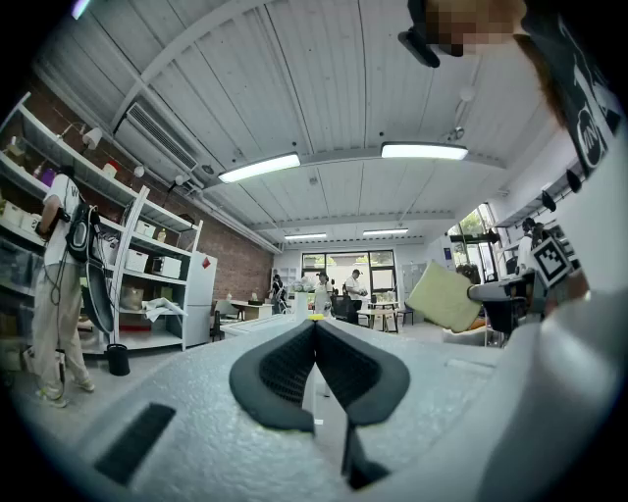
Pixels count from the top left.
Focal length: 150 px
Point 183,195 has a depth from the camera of 207.3cm.
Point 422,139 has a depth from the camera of 151.6cm.
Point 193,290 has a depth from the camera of 188.8cm.
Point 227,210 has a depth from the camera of 336.4cm.
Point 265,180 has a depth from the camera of 250.8cm.
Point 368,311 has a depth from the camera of 233.3cm.
